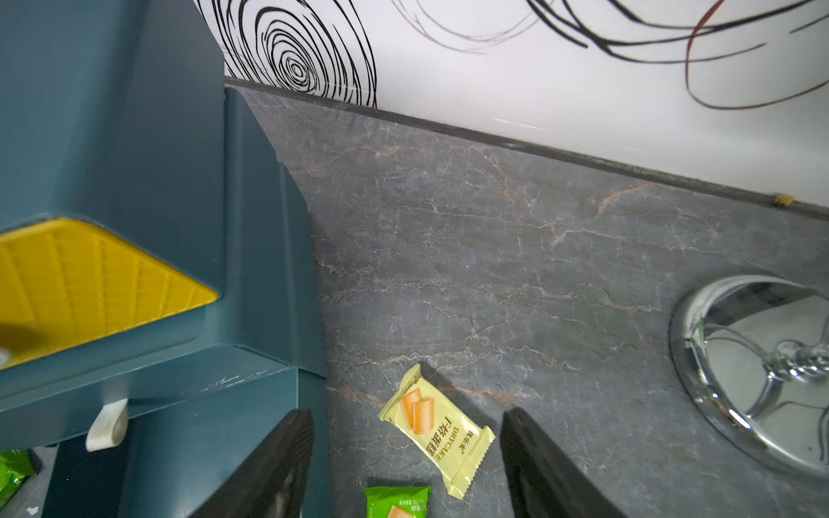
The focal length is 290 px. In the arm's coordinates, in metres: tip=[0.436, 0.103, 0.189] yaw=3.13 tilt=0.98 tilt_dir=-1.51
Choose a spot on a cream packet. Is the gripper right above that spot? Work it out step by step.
Cream packet: at (433, 428)
Spot straight below the gripper: (429, 429)
Offset right in the image: about 0.003 m
Offset up in the image: about 0.001 m
Image right, in the arm's axes = (cos(yaw), sin(yaw)) = (cos(3.13), sin(3.13)) = (-1.000, 0.012)
Image up, in the arm's axes = (-sin(yaw), cos(yaw)) = (-0.012, -1.000)
Move = offset right * image right + offset up * image up = 0.003 * (-1.000, 0.012) + 0.001 * (-0.012, -1.000) = (-0.003, -0.001) m
Goal = tip + move = (0.436, 0.103) + (-0.003, -0.001) = (0.433, 0.102) m
Length of the move = sqrt((-0.003)^2 + (-0.001)^2) = 0.003 m
Lined up (within 0.02 m)? 0.003 < 0.02, so yes
